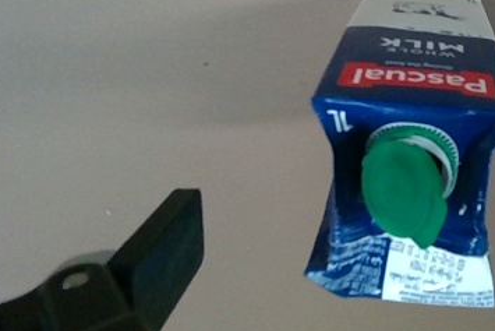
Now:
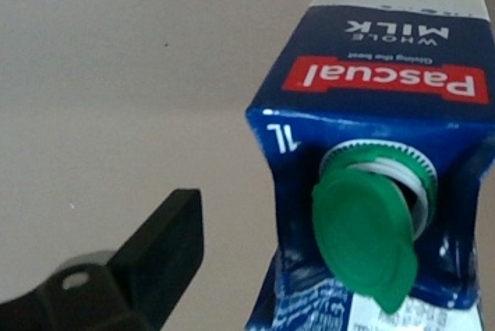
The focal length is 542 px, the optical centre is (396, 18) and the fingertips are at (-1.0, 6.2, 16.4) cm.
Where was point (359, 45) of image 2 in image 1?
[393, 55]
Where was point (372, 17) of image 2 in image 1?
[401, 35]
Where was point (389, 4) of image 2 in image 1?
[413, 26]
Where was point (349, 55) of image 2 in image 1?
[386, 62]
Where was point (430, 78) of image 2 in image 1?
[451, 80]
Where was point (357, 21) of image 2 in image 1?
[389, 38]
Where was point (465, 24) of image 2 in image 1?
[476, 42]
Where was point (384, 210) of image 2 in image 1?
[421, 171]
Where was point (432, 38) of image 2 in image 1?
[451, 52]
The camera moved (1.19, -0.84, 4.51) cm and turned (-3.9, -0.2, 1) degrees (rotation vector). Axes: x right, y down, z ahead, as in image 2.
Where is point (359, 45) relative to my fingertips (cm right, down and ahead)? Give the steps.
Same point in image 1: (393, 55)
Lens distortion: small
With the camera's turn undone = (393, 55) rotated by (3.9, 0.2, -1) degrees = (395, 18)
Parallax in x = 395 - 359 = 36 px
Pixels from centre = 395 - 396 = -1 px
Depth = (focal length * move right - pixels from centre * move ahead) / parallax = (542 * 1.19 - (-1) * 4.51) / 36 = (644.98 - (-4.51)) / 36 = 649.49 / 36 = 18.0 cm
Right of the camera = (x - centre x) * depth / focal length = (359 - 396) * 18.0 / 542 = -1.2 cm
Down from the camera = (y - centre y) * depth / focal length = (45 - 18) * 18.0 / 542 = 0.9 cm
From the fingertips = (right, down, depth) - fingertips = (-1.2, 0.9, 18.0) - (-1.0, 6.2, 16.4) = (-0.2, -5.3, 1.6) cm
Is that point where the fingertips would close? no
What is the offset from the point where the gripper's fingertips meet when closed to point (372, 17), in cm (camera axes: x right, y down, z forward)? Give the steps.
Same point in image 1: (401, 35)
Lens distortion: small
With the camera's turn undone = (401, 35) rotated by (3.9, 0.2, -1) degrees = (403, -2)
Parallax in x = 403 - 372 = 31 px
Pixels from centre = 403 - 396 = 7 px
Depth = (focal length * move right - pixels from centre * move ahead) / parallax = (542 * 1.19 - 7 * 4.51) / 31 = (644.98 - 31.57) / 31 = 613.41 / 31 = 19.8 cm
Right of the camera = (x - centre x) * depth / focal length = (372 - 396) * 19.8 / 542 = -0.9 cm
Down from the camera = (y - centre y) * depth / focal length = (17 - 18) * 19.8 / 542 = 0.0 cm
From the fingertips = (right, down, depth) - fingertips = (-0.9, 0.0, 19.8) - (-1.0, 6.2, 16.4) = (0.1, -6.2, 3.4) cm
Is that point where the fingertips would close? no
